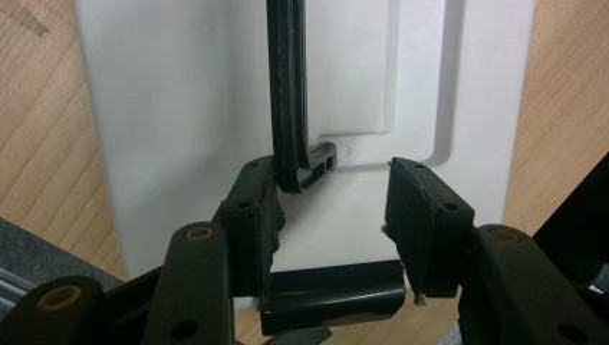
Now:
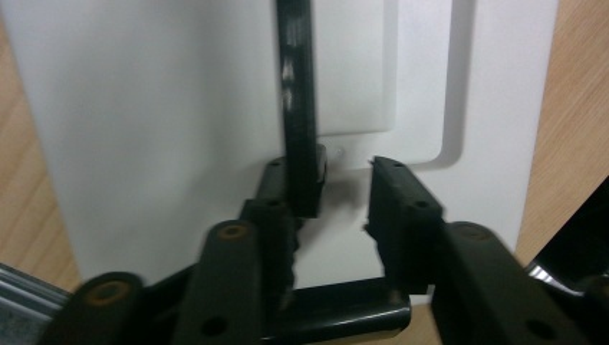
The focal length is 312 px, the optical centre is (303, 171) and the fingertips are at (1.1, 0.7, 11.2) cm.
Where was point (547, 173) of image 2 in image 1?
[527, 177]
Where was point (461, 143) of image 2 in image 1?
[450, 146]
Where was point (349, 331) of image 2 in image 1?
[341, 310]
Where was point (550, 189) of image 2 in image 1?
[530, 192]
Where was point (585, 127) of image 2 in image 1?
[560, 137]
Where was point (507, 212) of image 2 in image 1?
[491, 210]
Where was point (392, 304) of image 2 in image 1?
[386, 285]
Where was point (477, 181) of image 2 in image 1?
[463, 181]
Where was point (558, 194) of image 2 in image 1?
[536, 197]
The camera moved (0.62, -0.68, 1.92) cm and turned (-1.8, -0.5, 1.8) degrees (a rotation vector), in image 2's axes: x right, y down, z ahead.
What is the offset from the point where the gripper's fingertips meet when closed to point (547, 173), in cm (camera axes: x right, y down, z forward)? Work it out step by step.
In image 1: (527, 177)
Lens distortion: small
Corrected for the turn = (527, 177) rotated by (1.8, 0.5, -1.8) degrees = (531, 160)
Disparity in x = 531 − 547 = -16 px
Pixels from centre = 531 − 303 = 228 px
Depth = (focal length × move right − pixels from centre × move ahead) ÷ disparity = (312 × 0.62 − 228 × 1.92) ÷ (-16) = (193.44 − 437.76) ÷ (-16) = -244.32 ÷ (-16) = 15.3 cm
Right of the camera ≈ 12.2 cm
Down from the camera ≈ 0.1 cm
Offset = (right, down, depth) − fingertips = (12.2, 0.1, 15.3) − (1.1, 0.7, 11.2) = (11.1, -0.6, 4.1) cm
Would closing now pinch that exact spot? no
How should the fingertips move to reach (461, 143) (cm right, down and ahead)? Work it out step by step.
In image 1: (450, 146)
Lens distortion: small
Corrected for the turn = (450, 146) rotated by (1.8, 0.5, -1.8) degrees = (453, 131)
Disparity in y = 131 − 143 = -12 px
Pixels from centre = 131 − 171 = -40 px
Depth = (focal length × move down − pixels from centre × move ahead) ÷ disparity = (312 × (-0.68) − (-40) × 1.92) ÷ (-12) = (-212.16 − (-76.8)) ÷ (-12) = -135.36 ÷ (-12) = 11.3 cm
Right of the camera = (x − centre x) × depth ÷ focal length = (461 − 303) × 11.3 ÷ 312 = 5.7 cm
Down from the camera = (y − centre y) × depth ÷ focal length = (143 − 171) × 11.3 ÷ 312 = -1.0 cm
Offset = (right, down, depth) − fingertips = (5.7, -1.0, 11.3) − (1.1, 0.7, 11.2) = (4.6, -1.7, 0.1) cm
Would closing now pinch that exact spot? maybe
